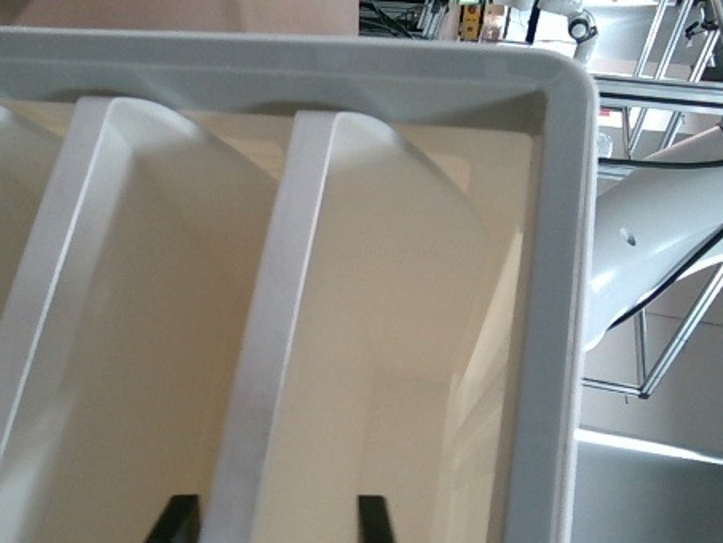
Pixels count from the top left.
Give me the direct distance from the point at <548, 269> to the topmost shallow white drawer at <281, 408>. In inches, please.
Roughly 3 inches in a straight line.
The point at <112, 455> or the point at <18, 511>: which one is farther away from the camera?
The point at <112, 455> sits farther back.
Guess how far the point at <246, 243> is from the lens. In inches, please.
9 inches, roughly.
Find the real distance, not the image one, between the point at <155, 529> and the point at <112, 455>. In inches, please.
Estimated: 2 inches.
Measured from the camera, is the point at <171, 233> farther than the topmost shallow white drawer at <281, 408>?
Yes.
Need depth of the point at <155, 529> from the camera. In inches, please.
The depth is 5 inches.
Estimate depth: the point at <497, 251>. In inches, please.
Depth: 9 inches.
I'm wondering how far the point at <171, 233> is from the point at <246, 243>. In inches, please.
approx 1 inch
